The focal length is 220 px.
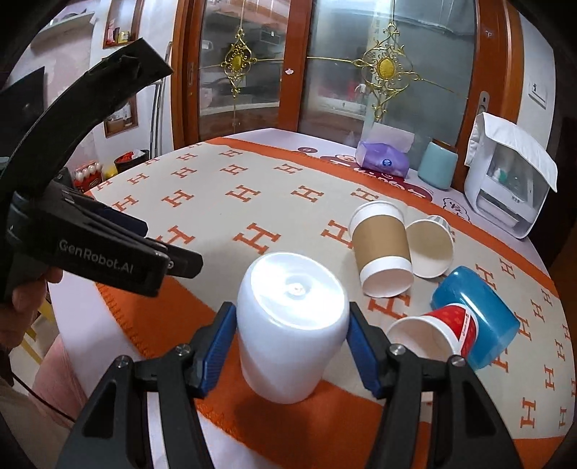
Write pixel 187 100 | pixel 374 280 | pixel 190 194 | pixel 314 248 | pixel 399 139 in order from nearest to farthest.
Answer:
pixel 374 280 → pixel 314 248 → pixel 190 194 → pixel 399 139 → pixel 187 100

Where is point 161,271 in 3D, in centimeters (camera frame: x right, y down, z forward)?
(-5.9, 1.1, 9.0)

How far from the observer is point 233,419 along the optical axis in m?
0.12

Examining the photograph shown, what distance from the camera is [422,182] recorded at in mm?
545

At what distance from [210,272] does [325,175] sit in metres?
0.33

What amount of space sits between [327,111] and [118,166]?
4.066ft

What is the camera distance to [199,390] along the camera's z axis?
0.06m

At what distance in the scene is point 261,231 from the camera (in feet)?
0.92

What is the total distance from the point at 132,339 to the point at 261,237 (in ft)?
0.62

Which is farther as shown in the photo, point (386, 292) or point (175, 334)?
point (386, 292)

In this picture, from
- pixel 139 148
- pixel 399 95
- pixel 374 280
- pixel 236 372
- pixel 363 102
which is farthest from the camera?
pixel 139 148

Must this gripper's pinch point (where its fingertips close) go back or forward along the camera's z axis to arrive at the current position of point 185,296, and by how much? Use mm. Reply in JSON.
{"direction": "forward", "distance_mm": 65}

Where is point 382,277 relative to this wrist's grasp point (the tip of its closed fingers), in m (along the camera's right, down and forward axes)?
(0.085, -0.010, 0.060)

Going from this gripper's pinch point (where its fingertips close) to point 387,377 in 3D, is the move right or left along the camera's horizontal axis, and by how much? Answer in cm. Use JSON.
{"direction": "right", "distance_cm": 3.6}

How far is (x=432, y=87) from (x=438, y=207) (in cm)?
45.4

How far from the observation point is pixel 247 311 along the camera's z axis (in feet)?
0.33

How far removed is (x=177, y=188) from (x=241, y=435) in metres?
0.38

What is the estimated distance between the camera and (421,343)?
0.405ft

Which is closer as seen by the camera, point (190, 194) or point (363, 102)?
point (190, 194)

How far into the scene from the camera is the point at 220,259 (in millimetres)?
237

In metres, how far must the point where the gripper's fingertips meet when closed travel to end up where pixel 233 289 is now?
0.10

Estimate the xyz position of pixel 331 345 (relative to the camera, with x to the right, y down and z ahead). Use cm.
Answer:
(2.1, 4.7, 9.8)

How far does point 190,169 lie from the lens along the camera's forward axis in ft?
1.40

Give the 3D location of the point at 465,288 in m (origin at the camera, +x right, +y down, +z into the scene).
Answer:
(0.175, 0.040, 0.166)

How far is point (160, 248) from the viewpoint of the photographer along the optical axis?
10.6 centimetres

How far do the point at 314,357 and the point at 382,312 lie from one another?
134 mm

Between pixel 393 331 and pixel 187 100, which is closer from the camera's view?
pixel 393 331
